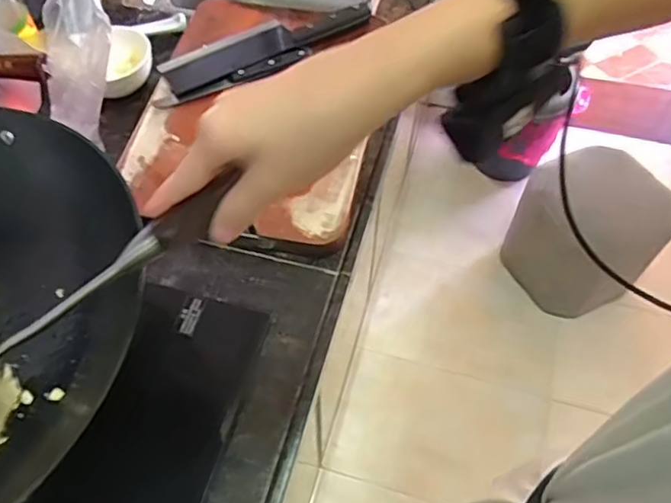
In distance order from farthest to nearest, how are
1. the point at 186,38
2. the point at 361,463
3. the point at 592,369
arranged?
the point at 592,369 > the point at 361,463 > the point at 186,38

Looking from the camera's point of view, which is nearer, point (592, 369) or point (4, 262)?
point (4, 262)

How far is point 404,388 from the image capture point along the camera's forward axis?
1394 mm

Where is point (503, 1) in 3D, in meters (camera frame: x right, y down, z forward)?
(0.077, -0.115, 0.283)

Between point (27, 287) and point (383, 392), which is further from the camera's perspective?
point (383, 392)

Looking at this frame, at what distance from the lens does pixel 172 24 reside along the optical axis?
865mm

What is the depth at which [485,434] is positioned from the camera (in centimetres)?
135.4

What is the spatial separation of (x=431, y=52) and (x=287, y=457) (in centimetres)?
38.7

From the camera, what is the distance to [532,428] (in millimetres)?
1362

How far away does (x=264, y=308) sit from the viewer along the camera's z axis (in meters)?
0.627

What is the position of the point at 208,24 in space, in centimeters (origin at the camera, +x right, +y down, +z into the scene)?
(-18.7, -33.5, 87.2)

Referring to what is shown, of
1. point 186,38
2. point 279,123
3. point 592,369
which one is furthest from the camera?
point 592,369

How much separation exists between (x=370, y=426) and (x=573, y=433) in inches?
17.14

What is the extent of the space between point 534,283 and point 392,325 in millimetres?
358

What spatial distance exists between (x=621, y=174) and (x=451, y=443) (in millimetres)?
734

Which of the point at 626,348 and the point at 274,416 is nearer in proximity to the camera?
the point at 274,416

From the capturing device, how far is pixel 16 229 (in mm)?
556

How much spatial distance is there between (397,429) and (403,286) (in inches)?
14.64

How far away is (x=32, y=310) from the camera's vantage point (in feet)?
1.750

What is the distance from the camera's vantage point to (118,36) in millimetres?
796

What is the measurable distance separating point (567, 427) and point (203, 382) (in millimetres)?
987

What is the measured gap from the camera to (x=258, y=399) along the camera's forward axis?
0.571 metres

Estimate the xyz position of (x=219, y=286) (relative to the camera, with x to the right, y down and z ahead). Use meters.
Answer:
(-0.123, 0.038, 0.634)
